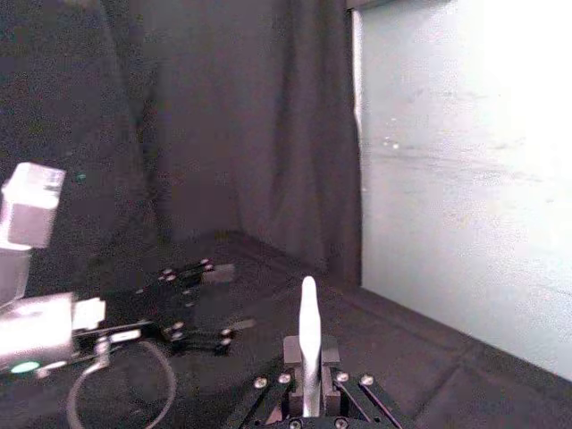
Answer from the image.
What depth does the camera see pixel (462, 27) at?
63.3 centimetres.
Estimate the distance from the camera to pixel (407, 73).
73.5 centimetres.
Pixel (521, 402) is how far from pixel (407, 73)?
62.2 centimetres.
How far into the scene is pixel (521, 402), counting from the camera?
34.1 centimetres.
Camera-to-pixel (43, 236) range?
22.6 centimetres.
Can you measure pixel (211, 357) to pixel (480, 208)?
57.1 centimetres.
Which of these is closer to the viewer: pixel (92, 206) or pixel (211, 357)?
Pixel (211, 357).
